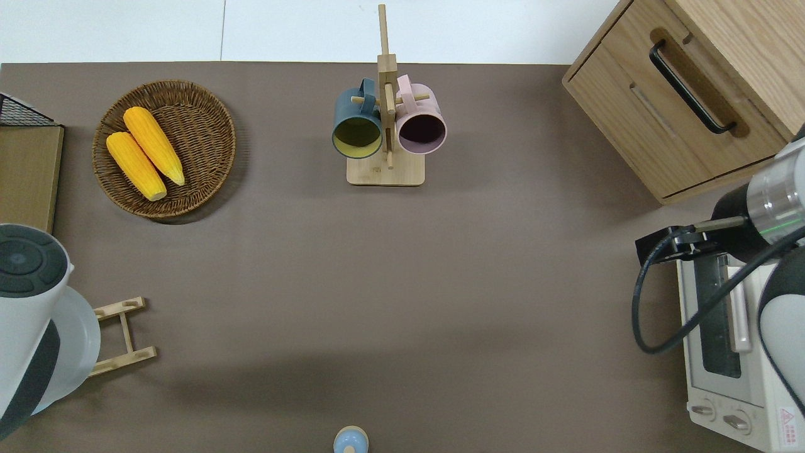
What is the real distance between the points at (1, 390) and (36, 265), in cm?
9.6
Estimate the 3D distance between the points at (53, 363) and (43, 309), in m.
0.054
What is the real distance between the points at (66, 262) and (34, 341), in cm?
6.8
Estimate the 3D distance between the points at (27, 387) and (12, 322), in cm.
5.6
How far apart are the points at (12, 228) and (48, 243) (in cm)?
2.6
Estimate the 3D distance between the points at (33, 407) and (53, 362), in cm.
3.7
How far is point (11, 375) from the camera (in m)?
0.341
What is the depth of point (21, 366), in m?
0.350
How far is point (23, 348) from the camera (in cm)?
35.0
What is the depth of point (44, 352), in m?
0.372
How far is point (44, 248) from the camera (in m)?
0.367
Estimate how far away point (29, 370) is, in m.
0.355
